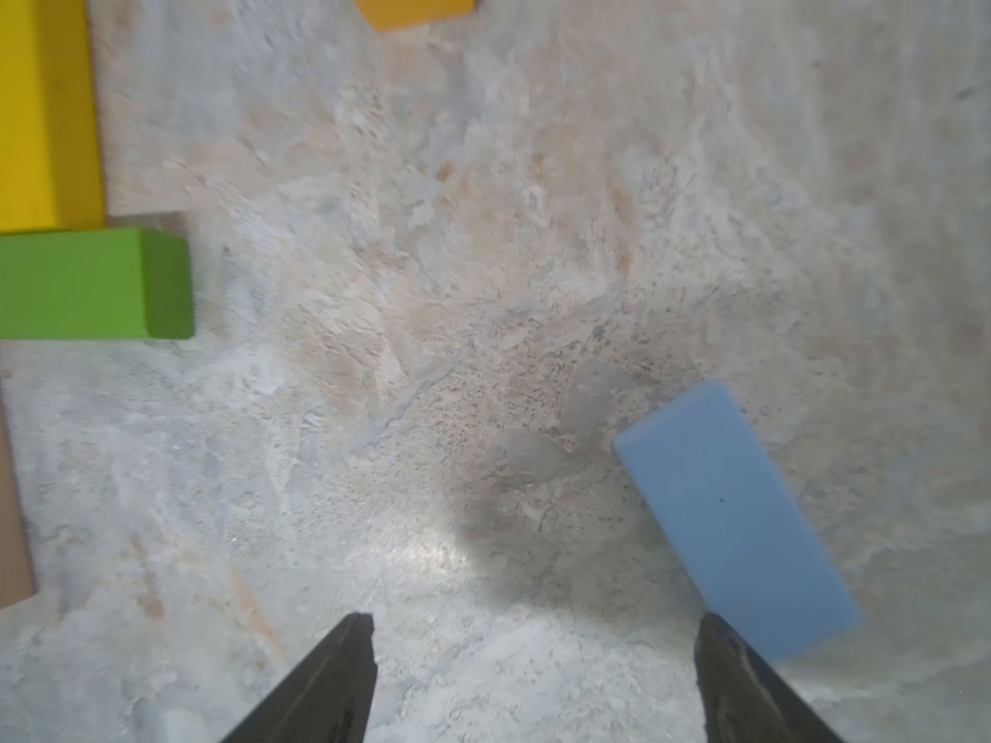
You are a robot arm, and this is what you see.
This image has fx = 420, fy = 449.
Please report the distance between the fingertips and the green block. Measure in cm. 16.0 centimetres
